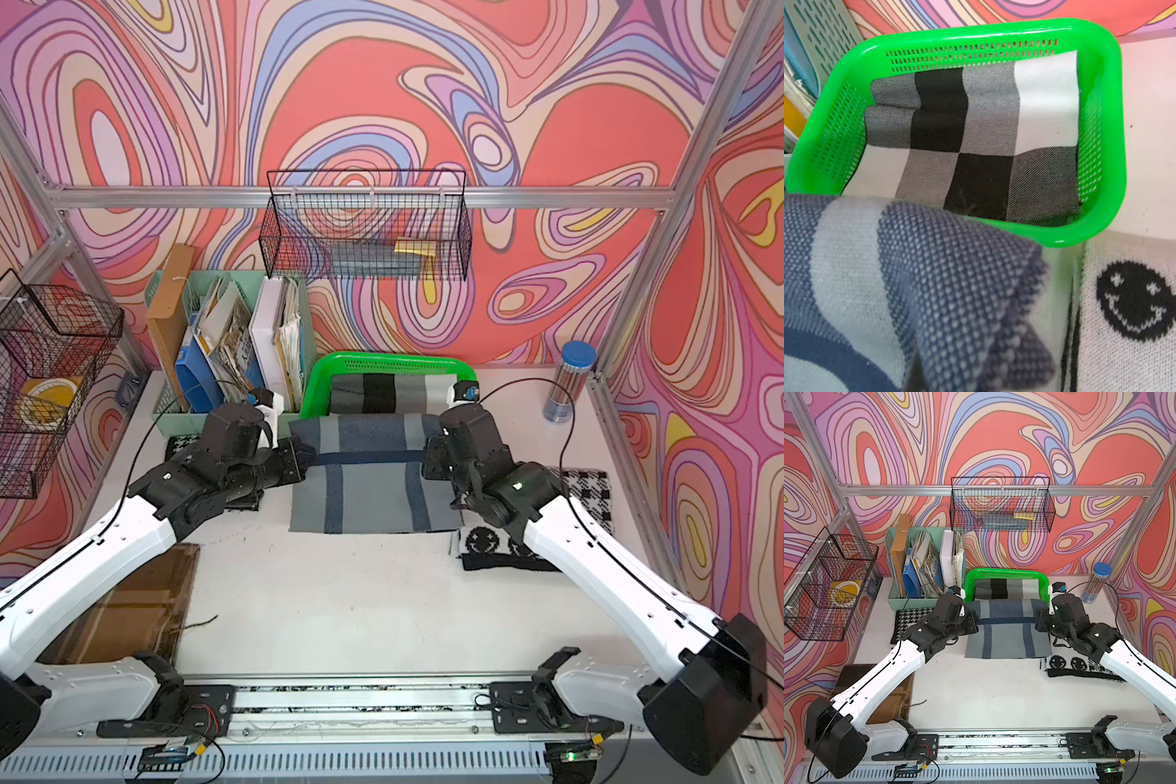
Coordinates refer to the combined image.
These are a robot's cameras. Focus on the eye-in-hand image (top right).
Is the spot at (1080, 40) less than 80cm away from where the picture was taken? Yes
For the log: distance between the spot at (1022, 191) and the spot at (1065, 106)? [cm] Looks like 13.3cm.
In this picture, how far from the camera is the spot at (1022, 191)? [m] About 0.374m from the camera.
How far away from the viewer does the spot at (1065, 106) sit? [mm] Around 414mm.
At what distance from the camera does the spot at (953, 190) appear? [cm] 39.1cm from the camera.
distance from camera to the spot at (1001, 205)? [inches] Roughly 14.6in from the viewpoint.
